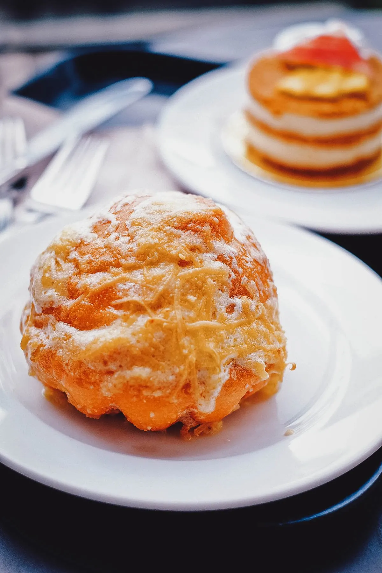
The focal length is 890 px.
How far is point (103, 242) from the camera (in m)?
0.324
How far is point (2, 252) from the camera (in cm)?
36.9
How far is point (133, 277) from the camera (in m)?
0.313
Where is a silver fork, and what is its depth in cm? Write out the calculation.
Pixel: (65, 179)
Edges: (25, 222), (104, 138)
Apparent span = sqrt((104 - 25)**2 + (222 - 138)**2) = 115 px
Physical span ~ 6.0 cm
Distance from the camera = focal length * physical span / apparent span = 890 * 6.0 / 115 = 46.4 cm
